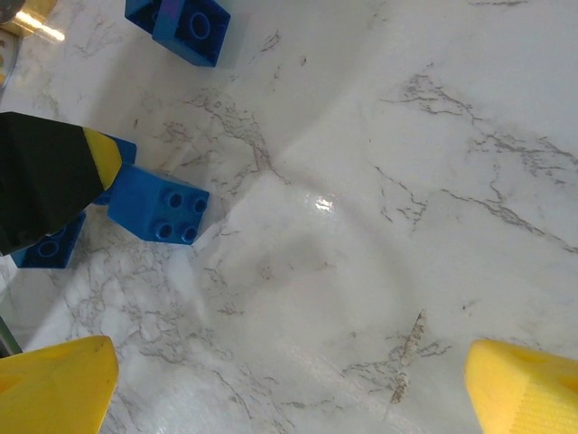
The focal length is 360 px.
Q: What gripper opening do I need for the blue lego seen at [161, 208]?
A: approx. 3.3 cm
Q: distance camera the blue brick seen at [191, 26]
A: approx. 19.0 cm
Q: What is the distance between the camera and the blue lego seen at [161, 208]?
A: approx. 17.7 cm
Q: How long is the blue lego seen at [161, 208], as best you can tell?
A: approx. 5.0 cm
